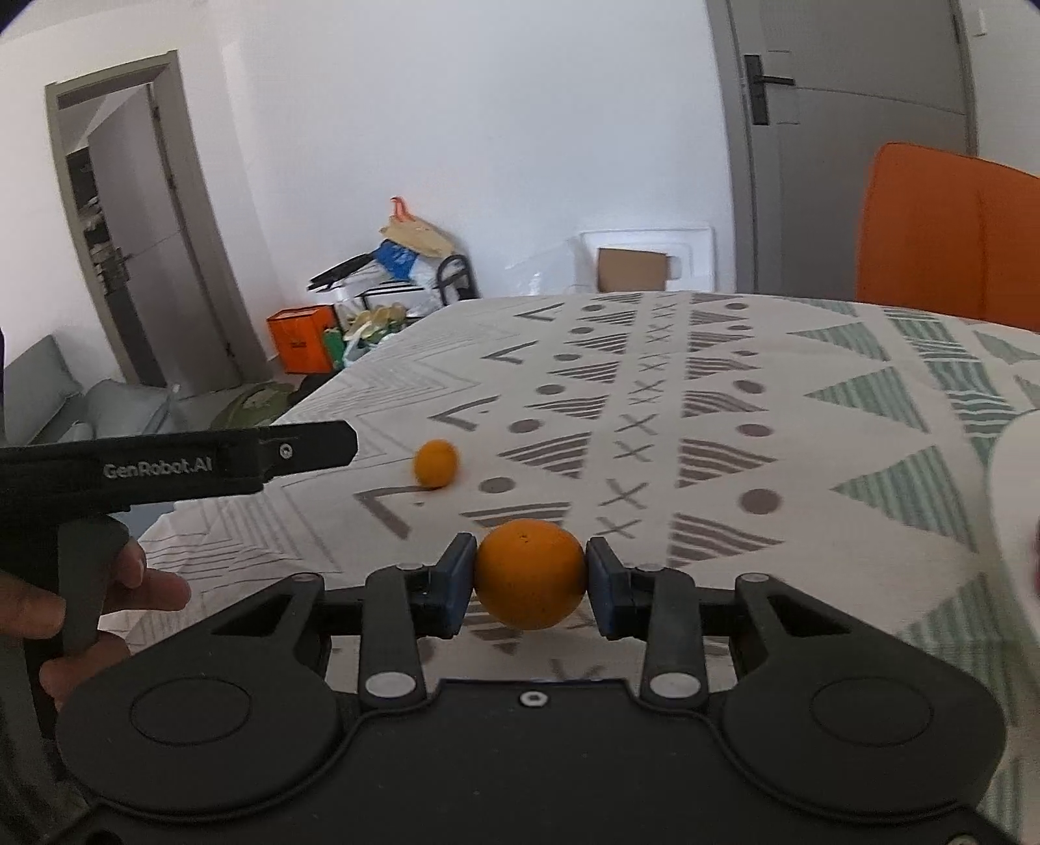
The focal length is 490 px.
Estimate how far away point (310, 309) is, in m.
2.203
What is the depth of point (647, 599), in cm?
9.5
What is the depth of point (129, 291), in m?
2.107
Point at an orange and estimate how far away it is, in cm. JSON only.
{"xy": [528, 573], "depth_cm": 11.6}
